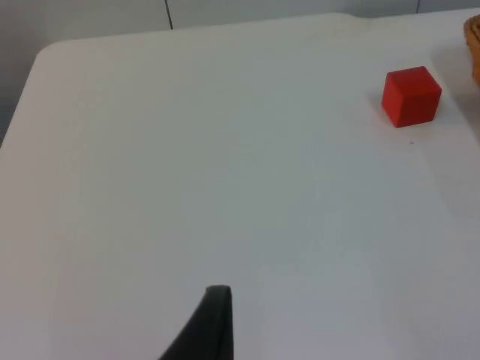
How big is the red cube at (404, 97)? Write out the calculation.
Actual span ≈ 7.0 cm
Edges: (382, 101), (441, 91)
Apparent span = sqrt((441 - 382)^2 + (101 - 91)^2) = 60 px
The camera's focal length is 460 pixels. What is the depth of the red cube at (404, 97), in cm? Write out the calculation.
Distance = focal length * actual span / apparent span = 460 * 7.0 / 60 = 53.7 cm
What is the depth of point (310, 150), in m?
0.550
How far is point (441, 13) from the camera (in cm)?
72.1
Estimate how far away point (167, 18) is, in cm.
73.4
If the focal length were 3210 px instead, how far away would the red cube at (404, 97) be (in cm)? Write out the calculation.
Distance = focal length * actual span / apparent span = 3210 * 7.0 / 60 = 374.5 cm
